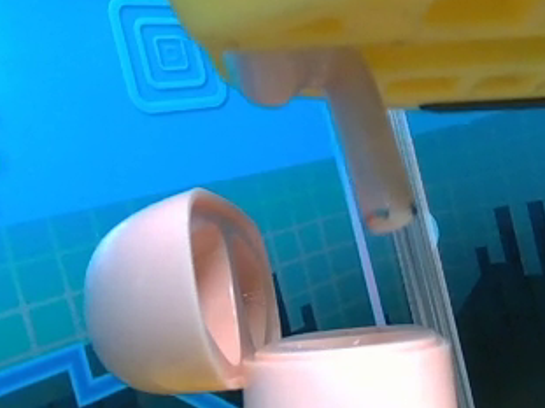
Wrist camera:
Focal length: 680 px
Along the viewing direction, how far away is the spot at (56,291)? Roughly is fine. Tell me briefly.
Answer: The spot at (56,291) sits about 58 centimeters away.
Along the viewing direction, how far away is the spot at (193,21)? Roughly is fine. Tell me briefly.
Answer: The spot at (193,21) sits about 7 centimeters away.
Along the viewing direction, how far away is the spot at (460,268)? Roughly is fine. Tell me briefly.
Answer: The spot at (460,268) sits about 83 centimeters away.
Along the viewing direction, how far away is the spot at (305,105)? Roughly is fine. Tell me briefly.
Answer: The spot at (305,105) sits about 79 centimeters away.
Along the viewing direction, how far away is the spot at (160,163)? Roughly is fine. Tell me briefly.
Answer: The spot at (160,163) sits about 66 centimeters away.
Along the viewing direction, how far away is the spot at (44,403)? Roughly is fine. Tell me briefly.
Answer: The spot at (44,403) sits about 55 centimeters away.
